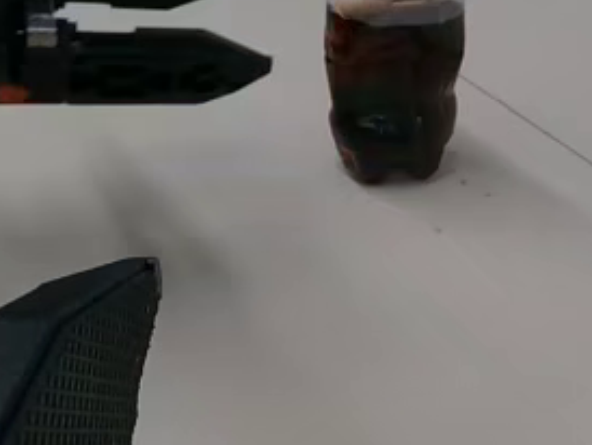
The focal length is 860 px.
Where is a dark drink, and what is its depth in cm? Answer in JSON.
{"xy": [396, 52], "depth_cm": 38.6}
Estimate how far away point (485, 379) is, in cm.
30.9
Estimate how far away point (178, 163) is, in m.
0.435
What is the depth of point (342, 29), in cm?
38.6
